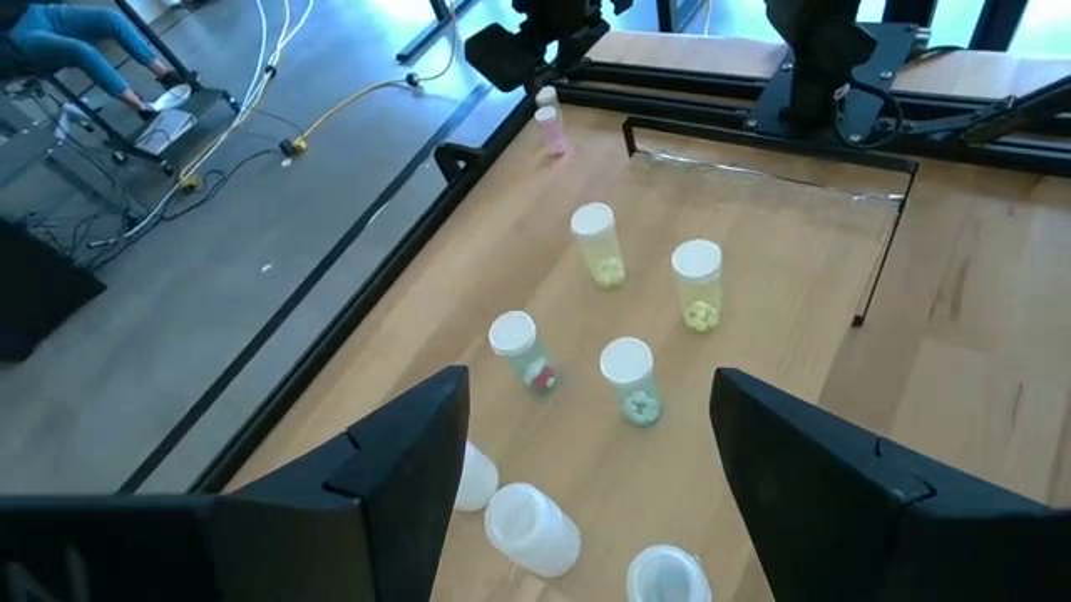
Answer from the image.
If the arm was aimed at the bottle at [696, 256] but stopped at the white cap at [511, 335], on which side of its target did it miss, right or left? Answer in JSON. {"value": "left"}
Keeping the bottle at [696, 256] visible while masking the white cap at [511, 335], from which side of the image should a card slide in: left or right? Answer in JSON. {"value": "left"}
